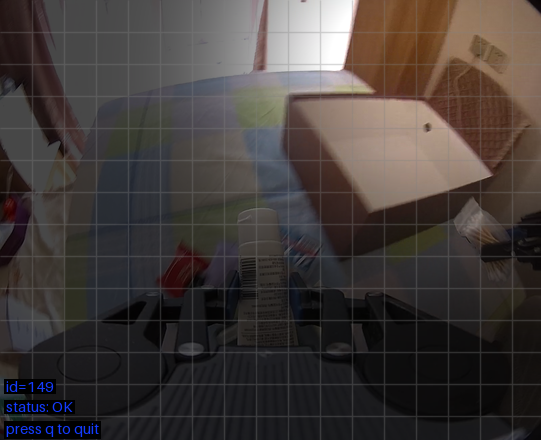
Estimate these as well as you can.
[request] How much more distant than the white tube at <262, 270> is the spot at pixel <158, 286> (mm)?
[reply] about 159 millimetres
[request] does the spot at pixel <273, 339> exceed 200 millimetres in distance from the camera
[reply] no
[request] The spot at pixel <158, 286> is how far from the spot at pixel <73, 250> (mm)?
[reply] about 171 millimetres
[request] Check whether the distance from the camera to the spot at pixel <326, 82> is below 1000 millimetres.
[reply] yes
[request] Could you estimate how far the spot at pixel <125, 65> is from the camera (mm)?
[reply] about 1339 millimetres
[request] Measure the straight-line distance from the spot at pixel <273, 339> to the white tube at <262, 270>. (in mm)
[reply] about 41 millimetres
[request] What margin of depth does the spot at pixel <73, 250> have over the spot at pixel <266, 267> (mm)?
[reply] about 171 millimetres
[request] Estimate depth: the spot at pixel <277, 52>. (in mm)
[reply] about 1185 millimetres
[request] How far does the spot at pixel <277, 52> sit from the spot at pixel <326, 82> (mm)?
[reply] about 740 millimetres
